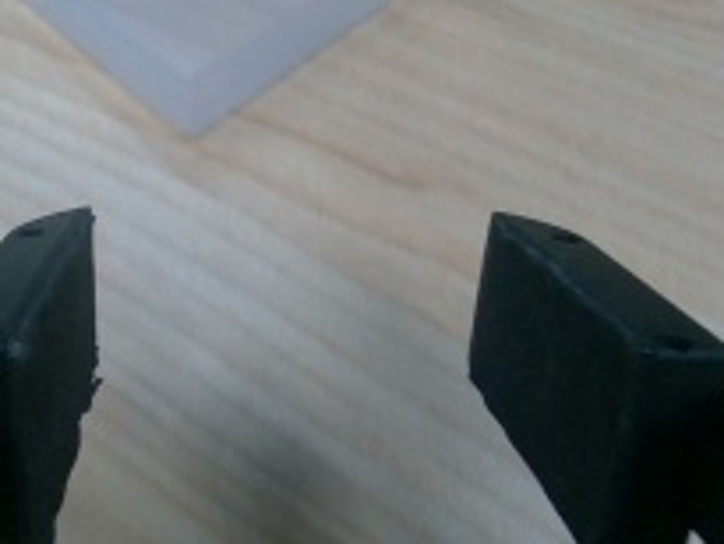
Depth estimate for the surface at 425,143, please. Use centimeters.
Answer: 17.6 cm
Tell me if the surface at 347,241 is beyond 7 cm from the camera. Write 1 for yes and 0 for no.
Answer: 1
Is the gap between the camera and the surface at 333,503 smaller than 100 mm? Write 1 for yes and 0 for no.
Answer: 0
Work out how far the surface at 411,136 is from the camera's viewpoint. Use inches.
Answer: 6.9 in
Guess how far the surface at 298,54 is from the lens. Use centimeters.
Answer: 17.9 cm
